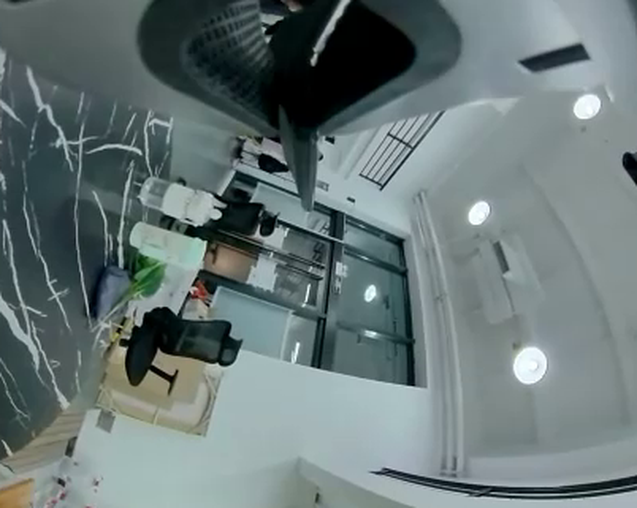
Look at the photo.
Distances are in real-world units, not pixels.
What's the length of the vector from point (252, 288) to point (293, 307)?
The vector from point (252, 288) to point (293, 307) has a length of 0.74 metres.

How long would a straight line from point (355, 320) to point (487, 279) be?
The real-world distance between point (355, 320) and point (487, 279) is approximately 2.57 metres.

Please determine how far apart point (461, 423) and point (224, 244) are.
Straight-line distance, point (461, 423) to point (224, 244): 4.80 metres.

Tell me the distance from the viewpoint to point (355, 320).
Measured from the camera, point (355, 320) is 4.28 metres away.

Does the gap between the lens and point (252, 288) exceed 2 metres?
yes

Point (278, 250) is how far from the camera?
Point (278, 250) has a depth from the camera of 4.20 metres.

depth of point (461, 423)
The z-distance from the camera to point (461, 423) is 3.03 metres.

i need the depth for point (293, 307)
Point (293, 307) appears at a camera distance of 3.86 metres.

